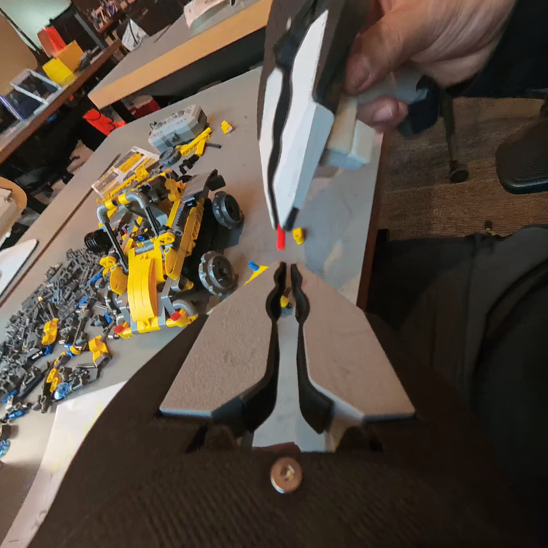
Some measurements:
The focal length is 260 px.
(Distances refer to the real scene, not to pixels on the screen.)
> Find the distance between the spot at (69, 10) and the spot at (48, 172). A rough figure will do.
256 cm
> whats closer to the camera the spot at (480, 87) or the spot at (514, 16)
The spot at (514, 16)
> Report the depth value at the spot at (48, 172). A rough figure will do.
214 cm
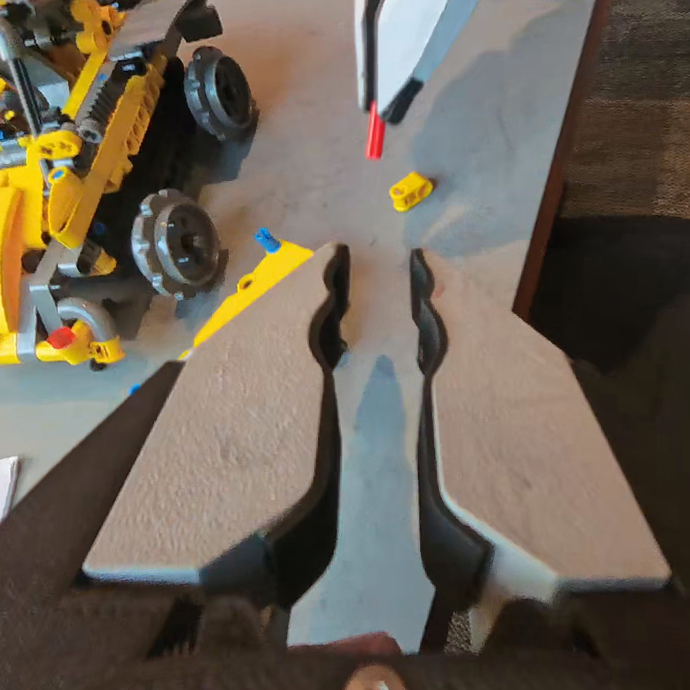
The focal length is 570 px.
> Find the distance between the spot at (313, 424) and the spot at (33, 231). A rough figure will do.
17 cm
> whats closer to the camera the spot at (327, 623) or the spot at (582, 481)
The spot at (582, 481)
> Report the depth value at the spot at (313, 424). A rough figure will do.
8 cm
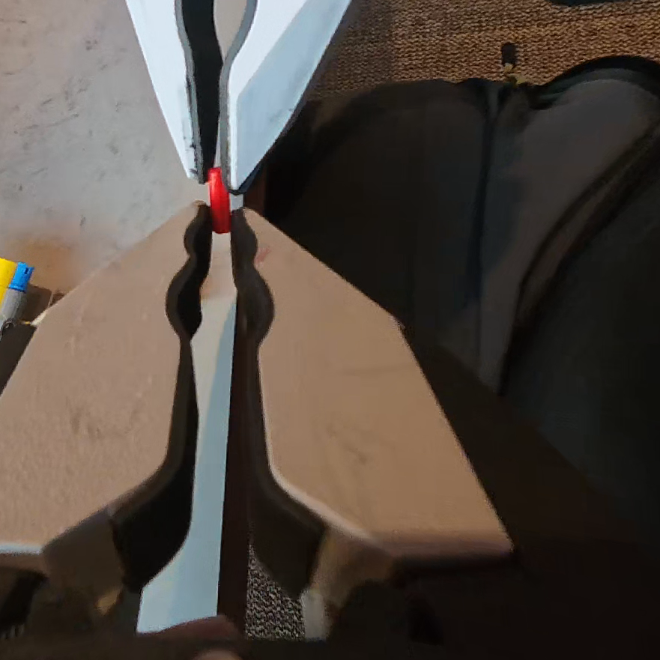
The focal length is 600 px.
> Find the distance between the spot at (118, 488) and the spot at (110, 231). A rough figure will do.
14 cm
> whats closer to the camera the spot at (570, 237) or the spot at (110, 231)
The spot at (110, 231)
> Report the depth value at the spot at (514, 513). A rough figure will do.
8 cm
